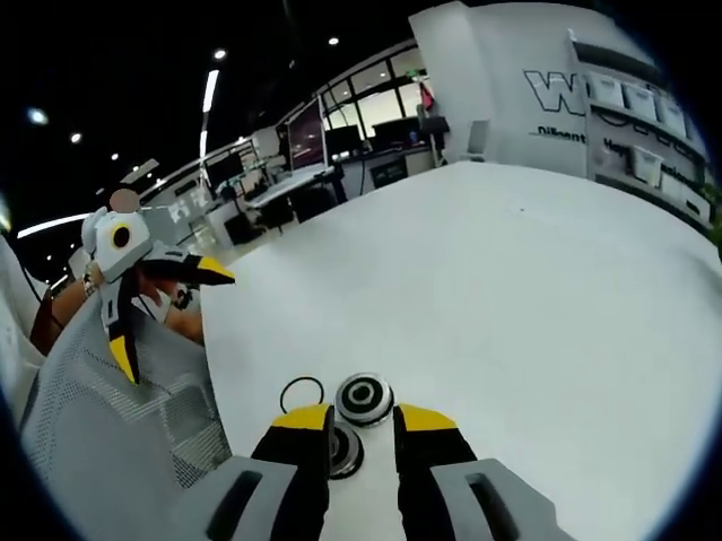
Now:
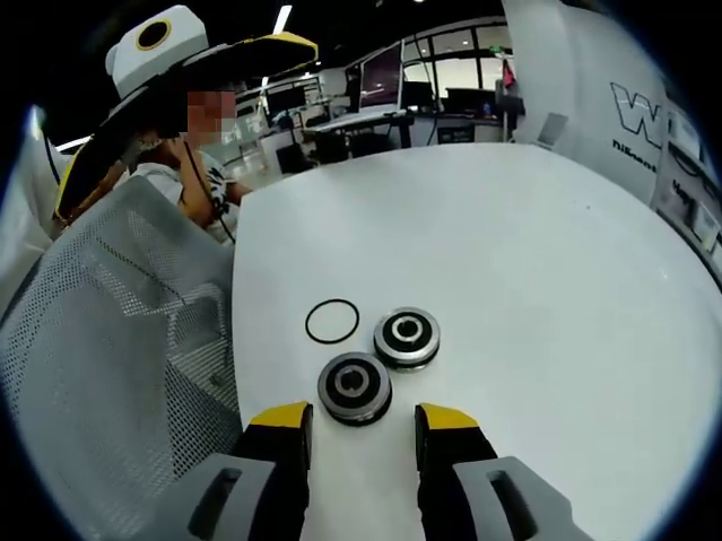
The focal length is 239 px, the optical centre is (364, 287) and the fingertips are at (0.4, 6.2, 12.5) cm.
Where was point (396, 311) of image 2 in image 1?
[350, 379]
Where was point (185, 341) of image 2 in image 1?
[180, 430]
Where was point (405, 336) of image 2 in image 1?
[360, 399]
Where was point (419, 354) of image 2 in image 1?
[377, 410]
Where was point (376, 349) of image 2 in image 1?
[341, 415]
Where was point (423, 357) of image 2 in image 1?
[381, 411]
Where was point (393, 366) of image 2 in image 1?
[359, 424]
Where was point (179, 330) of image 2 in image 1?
[171, 421]
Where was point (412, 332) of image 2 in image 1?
[366, 395]
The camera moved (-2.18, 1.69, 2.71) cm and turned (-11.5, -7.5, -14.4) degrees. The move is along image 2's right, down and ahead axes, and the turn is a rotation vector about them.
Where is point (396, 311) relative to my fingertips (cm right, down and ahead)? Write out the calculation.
In image 1: (350, 379)
Lens distortion: too large to triangulate
Depth by eye ≈ 16.2 cm
Right of the camera = (x − centre x) × depth ÷ focal length = (396 − 364) × 16.2 ÷ 239 = 2.2 cm
Down from the camera = (y − centre y) × depth ÷ focal length = (311 − 287) × 16.2 ÷ 239 = 1.6 cm
Offset = (right, down, depth) − fingertips = (2.2, 1.6, 16.2) − (0.4, 6.2, 12.5) = (1.8, -4.6, 3.7) cm
Between the fingers? no
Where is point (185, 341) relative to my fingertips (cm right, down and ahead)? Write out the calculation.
In image 1: (180, 430)
Lens distortion: too large to triangulate
Depth by eye ≈ 16.8 cm
Right of the camera ≈ -16.2 cm
Down from the camera ≈ 4.9 cm
Offset = (right, down, depth) − fingertips = (-16.2, 4.9, 16.8) − (0.4, 6.2, 12.5) = (-16.6, -1.3, 4.3) cm
Between the fingers? no
